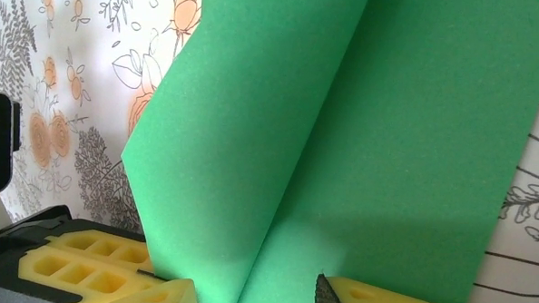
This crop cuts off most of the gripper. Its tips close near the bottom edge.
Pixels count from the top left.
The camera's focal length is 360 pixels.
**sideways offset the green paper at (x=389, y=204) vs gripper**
Just about 0.032 m right.

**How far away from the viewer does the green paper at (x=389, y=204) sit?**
It's about 0.086 m away.

